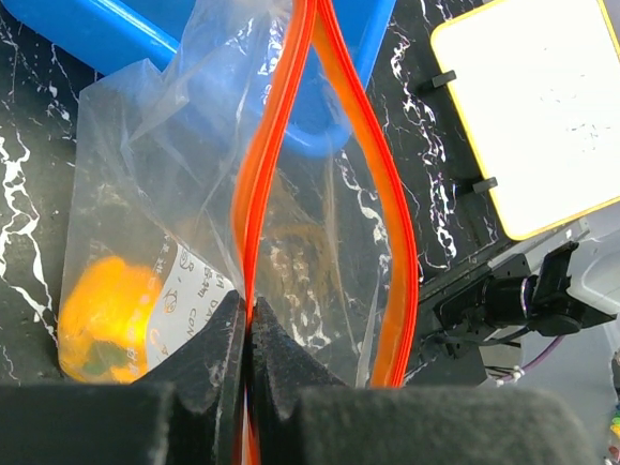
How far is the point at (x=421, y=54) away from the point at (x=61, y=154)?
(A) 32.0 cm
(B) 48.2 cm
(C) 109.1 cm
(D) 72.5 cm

B

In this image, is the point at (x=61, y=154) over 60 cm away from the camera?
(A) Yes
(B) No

B

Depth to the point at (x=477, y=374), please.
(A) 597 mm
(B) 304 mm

A

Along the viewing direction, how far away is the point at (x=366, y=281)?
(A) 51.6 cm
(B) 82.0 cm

A

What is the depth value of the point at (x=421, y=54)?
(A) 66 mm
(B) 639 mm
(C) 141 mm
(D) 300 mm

B

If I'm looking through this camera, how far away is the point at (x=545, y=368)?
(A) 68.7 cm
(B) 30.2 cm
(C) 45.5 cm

A

